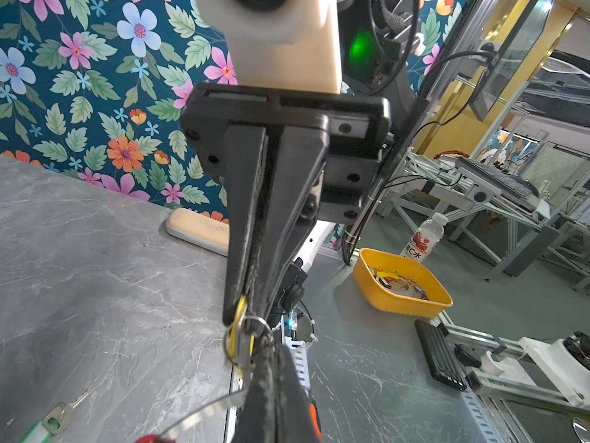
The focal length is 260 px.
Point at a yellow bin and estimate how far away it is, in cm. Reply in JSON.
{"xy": [384, 300], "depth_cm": 61.2}
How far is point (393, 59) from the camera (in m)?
0.210
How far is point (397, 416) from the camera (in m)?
0.438
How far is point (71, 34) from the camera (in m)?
0.551
